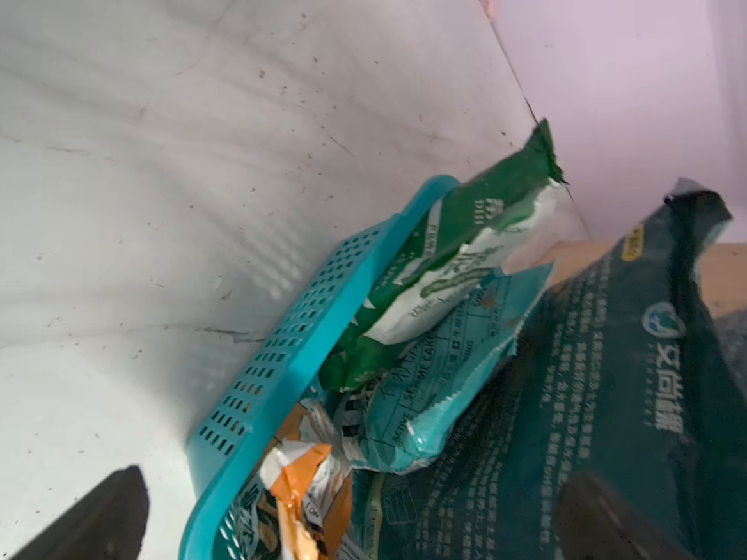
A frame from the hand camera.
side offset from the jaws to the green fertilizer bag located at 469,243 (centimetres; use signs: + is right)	4.8
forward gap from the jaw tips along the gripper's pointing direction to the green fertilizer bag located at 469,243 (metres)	0.108
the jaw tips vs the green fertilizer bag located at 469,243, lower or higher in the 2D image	lower
